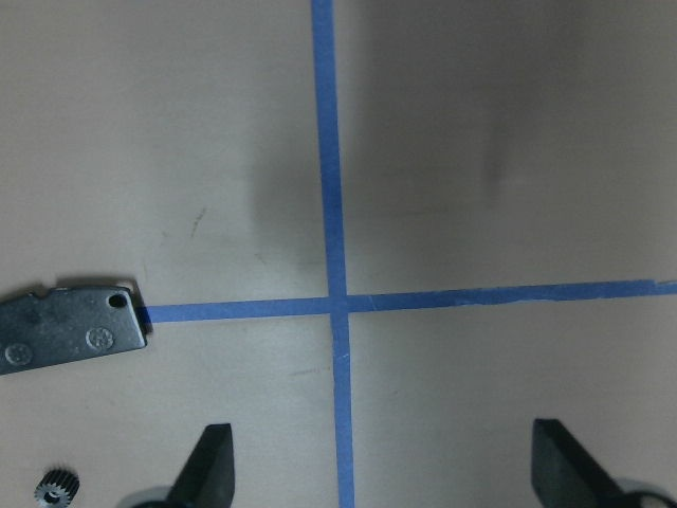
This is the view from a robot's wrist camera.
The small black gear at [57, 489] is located 23.9 cm from the end effector's fingertips.
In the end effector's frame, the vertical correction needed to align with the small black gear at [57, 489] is 9.6 cm down.
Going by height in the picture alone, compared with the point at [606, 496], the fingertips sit higher.
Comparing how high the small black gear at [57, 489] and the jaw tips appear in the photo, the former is lower.
